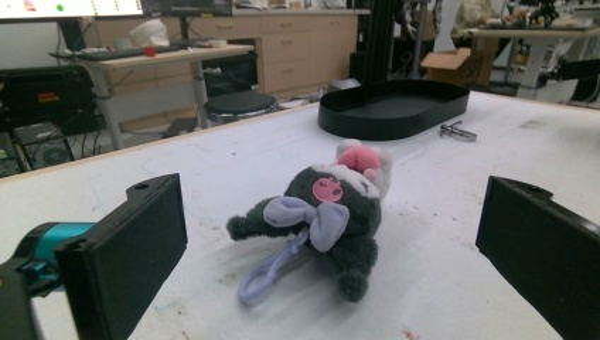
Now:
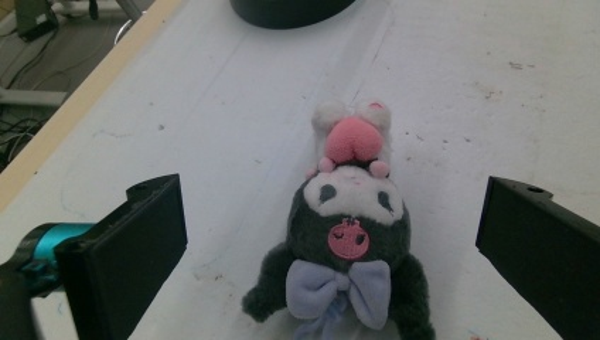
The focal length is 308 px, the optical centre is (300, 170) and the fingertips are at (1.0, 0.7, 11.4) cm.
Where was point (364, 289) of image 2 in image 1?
[324, 216]
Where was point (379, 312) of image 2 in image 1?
[328, 233]
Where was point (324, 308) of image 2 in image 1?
[292, 221]
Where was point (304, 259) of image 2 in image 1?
[290, 195]
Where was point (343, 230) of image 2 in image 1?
[327, 183]
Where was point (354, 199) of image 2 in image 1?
[343, 171]
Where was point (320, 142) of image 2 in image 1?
[337, 157]
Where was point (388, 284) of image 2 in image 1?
[344, 221]
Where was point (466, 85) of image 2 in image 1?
[465, 193]
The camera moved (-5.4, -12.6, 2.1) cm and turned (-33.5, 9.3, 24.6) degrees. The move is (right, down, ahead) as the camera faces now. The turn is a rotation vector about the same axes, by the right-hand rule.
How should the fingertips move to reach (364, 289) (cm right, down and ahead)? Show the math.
In image 1: (324, 216)
Lens distortion: small
Without the rotation = (324, 216) rotated by (33.5, -9.3, -24.6) degrees = (251, 28)
Disparity in y = 28 - 289 = -261 px
Pixels from centre = 28 - 170 = -142 px
Depth = (focal length · move down - pixels from centre · move ahead) / disparity = (308 · (-12.6) - (-142) · 2.1) / (-261) = (-3880.8 - (-298.2)) / (-261) = -3582.6 / (-261) = 13.7 cm
Right of the camera = (x - centre x) · depth / focal length = (364 - 300) · 13.7 / 308 = 2.8 cm
Down from the camera = (y - centre y) · depth / focal length = (289 - 170) · 13.7 / 308 = 5.3 cm
Offset = (right, down, depth) - fingertips = (2.8, 5.3, 13.7) - (1.0, 0.7, 11.4) = (1.8, 4.6, 2.3) cm
Between the fingers? no
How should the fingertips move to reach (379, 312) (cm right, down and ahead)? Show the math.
In image 1: (328, 233)
Lens distortion: small
Without the rotation = (328, 233) rotated by (33.5, -9.3, -24.6) degrees = (262, 44)
Disparity in y = 44 - 312 = -268 px
Pixels from centre = 44 - 170 = -126 px
Depth = (focal length · move down - pixels from centre · move ahead) / disparity = (308 · (-12.6) - (-126) · 2.1) / (-268) = (-3880.8 - (-264.6)) / (-268) = -3616.2 / (-268) = 13.5 cm
Right of the camera = (x - centre x) · depth / focal length = (379 - 300) · 13.5 / 308 = 3.5 cm
Down from the camera = (y - centre y) · depth / focal length = (312 - 170) · 13.5 / 308 = 6.2 cm
Offset = (right, down, depth) - fingertips = (3.5, 6.2, 13.5) - (1.0, 0.7, 11.4) = (2.5, 5.5, 2.1) cm
Between the fingers? no
